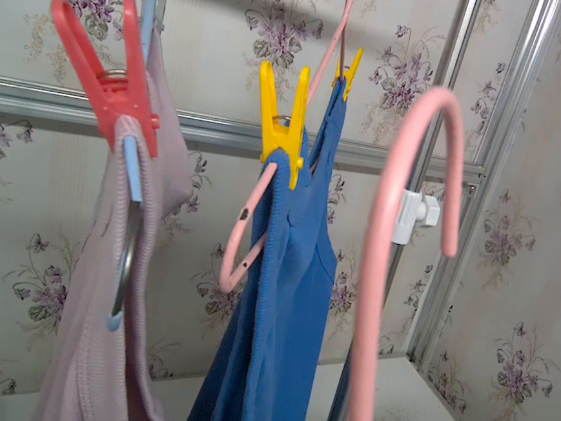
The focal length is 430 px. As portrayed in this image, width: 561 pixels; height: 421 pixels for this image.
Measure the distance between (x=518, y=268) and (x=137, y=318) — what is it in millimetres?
715

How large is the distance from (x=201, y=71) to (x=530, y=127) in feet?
1.849

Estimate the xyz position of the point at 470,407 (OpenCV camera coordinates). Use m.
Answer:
(0.371, 0.356, 0.796)

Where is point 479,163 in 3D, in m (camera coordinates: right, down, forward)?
(0.383, -0.084, 0.779)

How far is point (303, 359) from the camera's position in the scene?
466mm

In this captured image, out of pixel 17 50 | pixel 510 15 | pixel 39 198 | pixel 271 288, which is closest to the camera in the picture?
pixel 271 288

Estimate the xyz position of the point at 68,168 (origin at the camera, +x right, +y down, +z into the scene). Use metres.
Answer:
(-0.260, -0.050, 0.597)

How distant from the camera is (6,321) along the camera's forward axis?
640 millimetres

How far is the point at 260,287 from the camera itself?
0.737ft

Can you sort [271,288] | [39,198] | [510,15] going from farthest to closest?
[510,15], [39,198], [271,288]

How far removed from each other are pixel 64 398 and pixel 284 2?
0.532 m

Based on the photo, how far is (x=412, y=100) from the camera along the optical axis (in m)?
0.714

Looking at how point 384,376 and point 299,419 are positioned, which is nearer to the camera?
point 299,419

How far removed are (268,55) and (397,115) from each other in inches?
9.54

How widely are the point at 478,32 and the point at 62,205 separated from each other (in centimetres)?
67.8

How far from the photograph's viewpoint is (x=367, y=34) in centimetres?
65.1

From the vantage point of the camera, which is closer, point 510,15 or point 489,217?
point 510,15

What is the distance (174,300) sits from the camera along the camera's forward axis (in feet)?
2.335

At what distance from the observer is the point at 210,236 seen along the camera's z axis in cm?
69.4

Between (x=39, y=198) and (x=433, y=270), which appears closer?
(x=39, y=198)

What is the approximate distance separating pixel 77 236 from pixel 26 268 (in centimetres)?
6.9

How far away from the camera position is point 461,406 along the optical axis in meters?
0.821

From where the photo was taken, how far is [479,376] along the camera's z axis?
785mm
